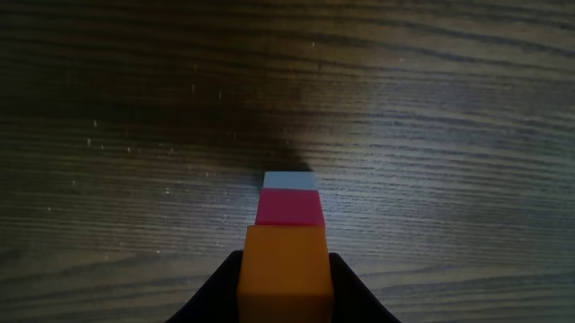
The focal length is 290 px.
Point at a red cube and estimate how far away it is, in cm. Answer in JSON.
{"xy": [287, 208], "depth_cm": 11.7}
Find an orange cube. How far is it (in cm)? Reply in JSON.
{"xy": [283, 264], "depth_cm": 8.4}
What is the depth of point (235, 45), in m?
0.133
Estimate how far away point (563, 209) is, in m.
0.163
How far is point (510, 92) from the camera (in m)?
0.140
